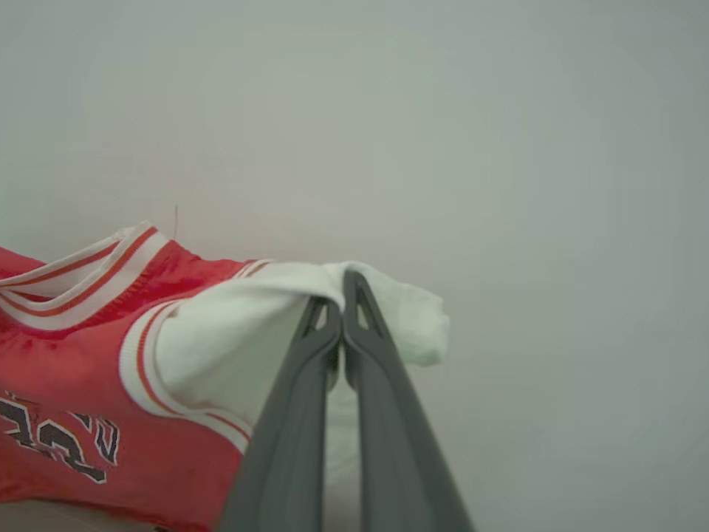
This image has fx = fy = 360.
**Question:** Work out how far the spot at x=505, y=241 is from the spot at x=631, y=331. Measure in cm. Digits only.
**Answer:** 12.1

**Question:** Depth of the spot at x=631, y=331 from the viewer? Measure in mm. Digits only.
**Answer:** 281

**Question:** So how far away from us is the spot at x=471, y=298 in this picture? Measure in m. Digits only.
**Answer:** 0.292

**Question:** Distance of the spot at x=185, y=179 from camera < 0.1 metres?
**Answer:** No

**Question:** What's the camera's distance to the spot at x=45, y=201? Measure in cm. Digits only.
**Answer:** 32.3

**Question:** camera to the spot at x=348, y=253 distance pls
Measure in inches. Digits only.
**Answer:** 11.7

